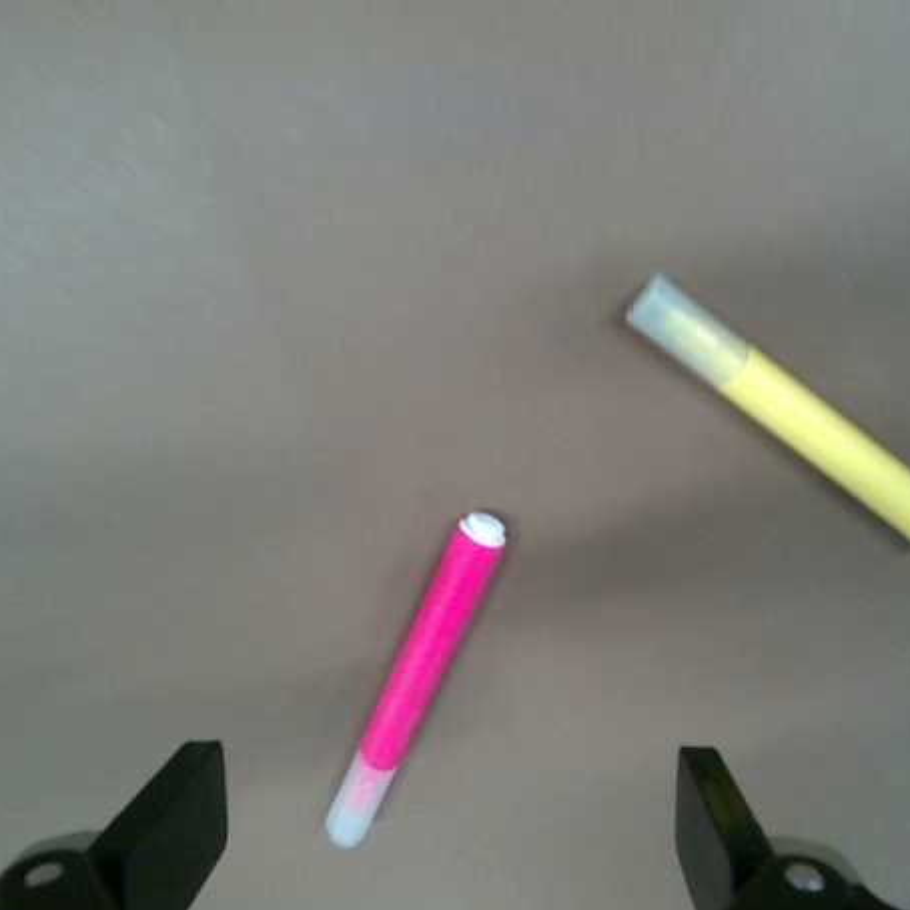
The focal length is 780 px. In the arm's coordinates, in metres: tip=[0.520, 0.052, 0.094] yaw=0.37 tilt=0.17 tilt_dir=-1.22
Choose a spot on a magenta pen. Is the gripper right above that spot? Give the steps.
Magenta pen: pixel (476, 546)
Spot straight below the gripper: (474, 588)
Error right in the picture: about 0.001 m
Error up in the picture: about 0.014 m
Picture right, in the arm's axes = (cos(yaw), sin(yaw)) = (cos(0.37), sin(0.37)) = (0.932, 0.362)
Picture up, in the arm's axes = (-sin(yaw), cos(yaw)) = (-0.362, 0.932)
Move = error right * picture right + error up * picture up = 0.001 * (0.932, 0.362) + 0.014 * (-0.362, 0.932) = (-0.004, 0.013) m
New position = tip + move = (0.520, 0.052) + (-0.004, 0.013) = (0.516, 0.065) m
Distance to move = sqrt((-0.004)^2 + 0.013^2) = 0.014 m
Lined up (within 0.02 m)? 0.014 < 0.02, so yes
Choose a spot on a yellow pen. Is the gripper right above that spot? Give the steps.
Yellow pen: pixel (662, 315)
Spot straight below the gripper: (474, 588)
Error right in the picture: about 0.057 m
Error up in the picture: about 0.086 m
Picture right, in the arm's axes = (cos(yaw), sin(yaw)) = (cos(0.37), sin(0.37)) = (0.932, 0.362)
Picture up, in the arm's axes = (-sin(yaw), cos(yaw)) = (-0.362, 0.932)
Move = error right * picture right + error up * picture up = 0.057 * (0.932, 0.362) + 0.086 * (-0.362, 0.932) = (0.022, 0.101) m
New position = tip + move = (0.520, 0.052) + (0.022, 0.101) = (0.542, 0.153) m
Distance to move = sqrt(0.022^2 + 0.101^2) = 0.103 m
Lined up (within 0.02 m)? 0.103 >= 0.02, so no
